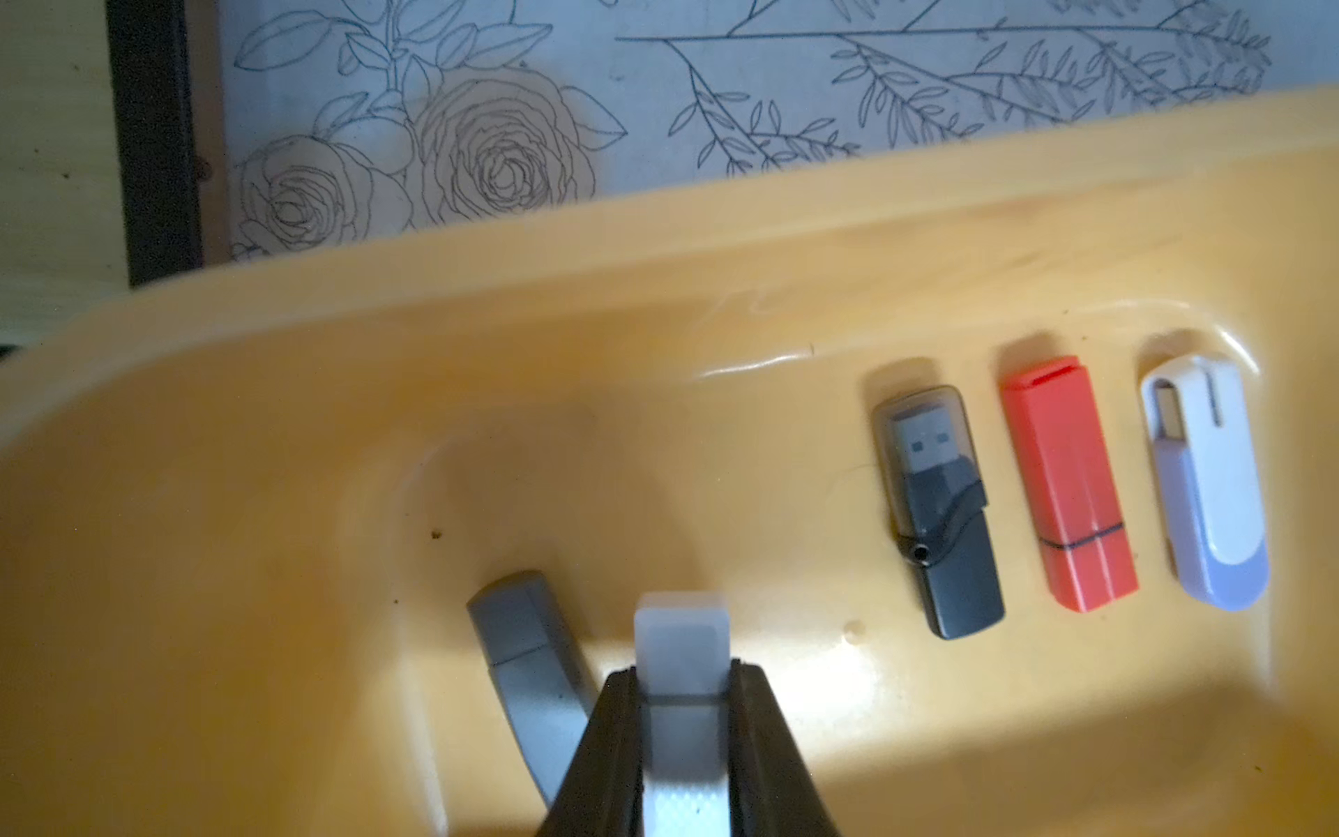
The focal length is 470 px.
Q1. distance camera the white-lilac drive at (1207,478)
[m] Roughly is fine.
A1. Depth: 0.11 meters.

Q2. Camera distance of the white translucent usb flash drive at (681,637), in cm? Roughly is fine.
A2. Looks like 9 centimeters.

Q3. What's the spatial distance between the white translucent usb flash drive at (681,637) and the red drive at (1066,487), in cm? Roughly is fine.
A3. Estimated: 9 centimeters.

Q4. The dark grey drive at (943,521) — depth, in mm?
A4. 104 millimeters or so.

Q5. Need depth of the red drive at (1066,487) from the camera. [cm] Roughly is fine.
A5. That's 10 centimeters.

